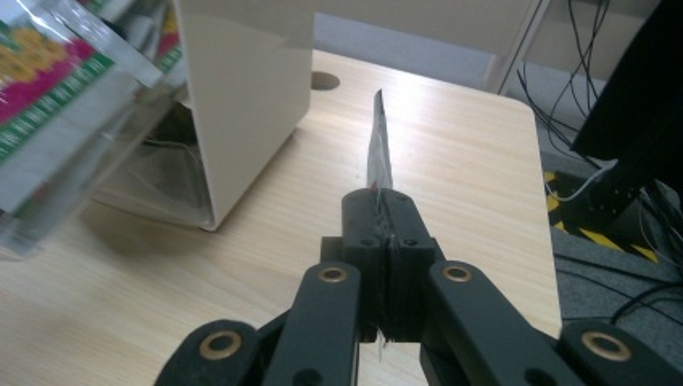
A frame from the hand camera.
how far between the point at (242,24) and the point at (150,145)
(in inches) Reply in plain English.
Answer:
approx 3.0 inches
Can you tell if the point at (601,41) is more than 80 inches away from the camera? (Y/N)
Answer:
N
Between the point at (160,351) and the point at (601,41), how far is it in inches? Reply in plain English.
Answer:
roughly 60.5 inches
Could you estimate how far the point at (588,97) is from the camera in inches? Reply in plain English.
Answer:
Around 50.5 inches.
What's the distance to the point at (150,145) from the camera position in inches? Reply in plain English.
Answer:
It's roughly 7.1 inches from the lens.
Which is the more distant of the point at (242,24) and the point at (33,127)? Reply in plain English.
Answer:
The point at (242,24) is deeper.
Farther one, the point at (160,351) or the point at (583,248)? Reply in plain English.
Answer:
The point at (583,248) is the more distant one.
What's the straight distance from the point at (33,127) over to the point at (583,248) in inches? Reply in plain English.
Answer:
About 56.2 inches.
